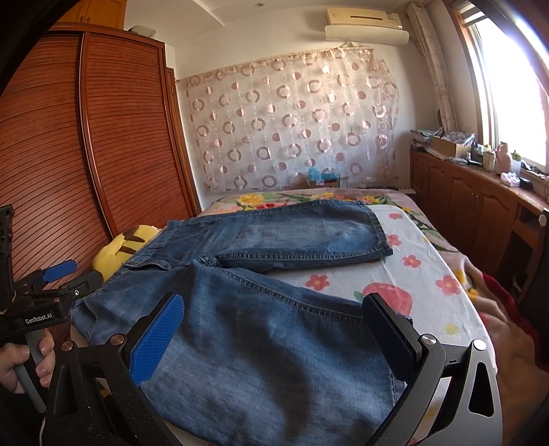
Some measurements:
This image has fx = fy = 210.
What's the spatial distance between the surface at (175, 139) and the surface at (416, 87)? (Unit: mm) Approximately 2239mm
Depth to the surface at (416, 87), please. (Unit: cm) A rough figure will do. Approximately 139cm
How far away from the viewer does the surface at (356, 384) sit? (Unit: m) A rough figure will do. Approximately 0.13m
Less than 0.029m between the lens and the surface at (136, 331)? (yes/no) No
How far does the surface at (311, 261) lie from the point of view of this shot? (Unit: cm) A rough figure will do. Approximately 27cm
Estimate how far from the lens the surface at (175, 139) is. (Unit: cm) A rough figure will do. Approximately 130cm
